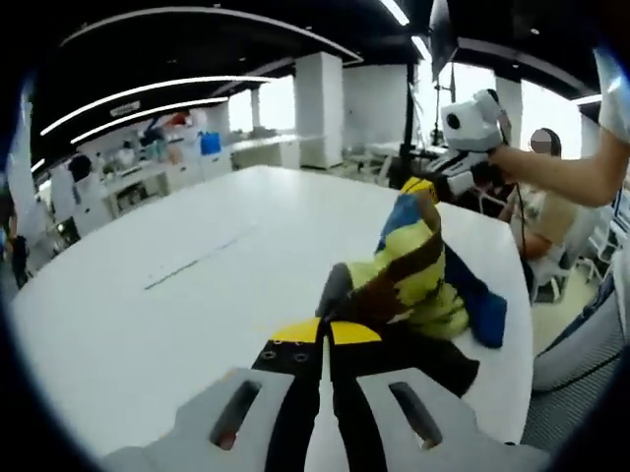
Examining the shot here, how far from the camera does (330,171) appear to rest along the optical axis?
382.5cm

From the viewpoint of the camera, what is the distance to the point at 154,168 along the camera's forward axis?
1.813 meters

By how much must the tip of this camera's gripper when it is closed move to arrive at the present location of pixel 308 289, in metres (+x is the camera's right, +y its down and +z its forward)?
(-0.019, 0.033, 0.168)

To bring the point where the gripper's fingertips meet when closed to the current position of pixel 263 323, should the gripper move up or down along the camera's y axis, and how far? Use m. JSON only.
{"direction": "down", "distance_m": 0.065}

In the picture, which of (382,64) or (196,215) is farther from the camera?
(382,64)

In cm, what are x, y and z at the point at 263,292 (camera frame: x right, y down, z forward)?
(-8.7, 8.9, 28.5)

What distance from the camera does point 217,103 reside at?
515.2cm

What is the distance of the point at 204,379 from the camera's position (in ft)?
0.514

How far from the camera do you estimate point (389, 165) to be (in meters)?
2.038

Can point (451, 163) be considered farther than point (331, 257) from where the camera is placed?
No

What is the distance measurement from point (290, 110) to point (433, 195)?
534.4 cm

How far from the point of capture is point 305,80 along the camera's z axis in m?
3.560

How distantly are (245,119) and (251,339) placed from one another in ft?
21.824

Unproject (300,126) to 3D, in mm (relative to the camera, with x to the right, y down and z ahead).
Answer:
(-499, -2295, 4138)

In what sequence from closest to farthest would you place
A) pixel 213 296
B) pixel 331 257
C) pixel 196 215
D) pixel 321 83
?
pixel 213 296 < pixel 331 257 < pixel 196 215 < pixel 321 83

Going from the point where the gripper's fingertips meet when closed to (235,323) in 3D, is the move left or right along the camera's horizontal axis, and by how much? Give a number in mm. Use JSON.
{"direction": "left", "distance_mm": 111}

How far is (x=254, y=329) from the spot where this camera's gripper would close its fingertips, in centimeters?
15.0

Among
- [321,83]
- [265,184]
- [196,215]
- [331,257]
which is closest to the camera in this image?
[331,257]

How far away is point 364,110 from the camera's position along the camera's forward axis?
13.704ft

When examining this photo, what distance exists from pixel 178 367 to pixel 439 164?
0.423 metres

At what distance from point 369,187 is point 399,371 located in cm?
70.3

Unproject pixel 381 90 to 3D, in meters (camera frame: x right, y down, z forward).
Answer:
(1.304, -3.168, 3.803)

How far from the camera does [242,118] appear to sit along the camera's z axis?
212.36 inches

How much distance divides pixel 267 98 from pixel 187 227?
583.1 cm

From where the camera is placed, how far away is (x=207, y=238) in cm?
41.9

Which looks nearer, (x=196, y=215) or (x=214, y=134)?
(x=196, y=215)

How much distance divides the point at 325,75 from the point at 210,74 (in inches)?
116.00
